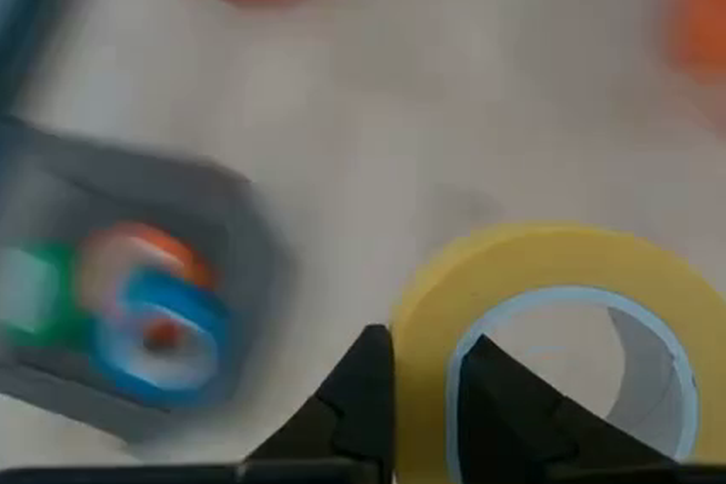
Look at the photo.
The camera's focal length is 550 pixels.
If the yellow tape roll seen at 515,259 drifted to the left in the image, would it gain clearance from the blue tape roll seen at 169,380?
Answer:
no
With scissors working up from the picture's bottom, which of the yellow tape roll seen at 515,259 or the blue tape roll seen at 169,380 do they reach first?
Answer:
the blue tape roll
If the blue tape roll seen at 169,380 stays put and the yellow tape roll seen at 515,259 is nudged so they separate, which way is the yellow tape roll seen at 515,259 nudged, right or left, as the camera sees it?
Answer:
right
